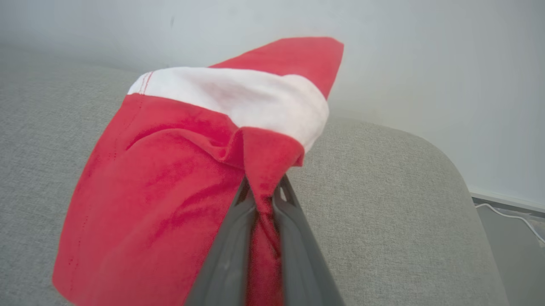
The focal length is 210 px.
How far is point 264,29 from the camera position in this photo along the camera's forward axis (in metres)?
0.33

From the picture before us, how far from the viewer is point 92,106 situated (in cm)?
16.7

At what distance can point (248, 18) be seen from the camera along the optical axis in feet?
1.05

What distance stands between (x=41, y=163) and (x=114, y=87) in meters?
0.08

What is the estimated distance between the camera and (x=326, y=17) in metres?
0.30

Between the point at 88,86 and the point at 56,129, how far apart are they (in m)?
0.05

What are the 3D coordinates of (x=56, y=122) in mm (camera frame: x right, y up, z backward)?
(-162, 23, -152)

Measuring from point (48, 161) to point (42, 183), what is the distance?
1.7cm

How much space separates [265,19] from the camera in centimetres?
31.5

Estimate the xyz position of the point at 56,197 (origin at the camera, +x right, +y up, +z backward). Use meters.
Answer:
(-0.139, -0.029, -0.130)

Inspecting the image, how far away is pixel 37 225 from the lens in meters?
0.12

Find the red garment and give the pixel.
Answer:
[162,191]

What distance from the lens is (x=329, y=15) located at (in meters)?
0.29

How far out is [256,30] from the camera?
1.088 feet
